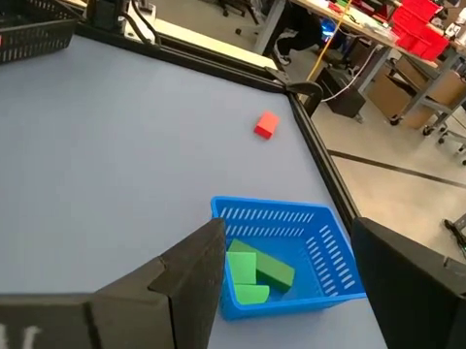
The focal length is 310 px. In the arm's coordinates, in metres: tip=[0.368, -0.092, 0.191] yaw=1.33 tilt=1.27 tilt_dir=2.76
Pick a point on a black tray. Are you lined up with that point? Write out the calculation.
Black tray: pixel (5, 35)
Spot straight below the gripper: below the image
Offset right in the image: about -0.265 m
Offset up in the image: about 0.299 m
Image right, in the arm's axes = (cos(yaw), sin(yaw)) = (cos(1.33), sin(1.33)) = (0.238, 0.971)
Image up, in the arm's axes = (-sin(yaw), cos(yaw)) = (-0.971, 0.238)
Move = offset right * image right + offset up * image up = -0.265 * (0.238, 0.971) + 0.299 * (-0.971, 0.238) = (-0.353, -0.186) m
Target = tip + move = (0.368, -0.092) + (-0.353, -0.186) = (0.015, -0.278) m
Length of the move = sqrt((-0.353)^2 + (-0.186)^2) = 0.399 m
Lined up (within 0.02 m)? 0.399 >= 0.02, so no
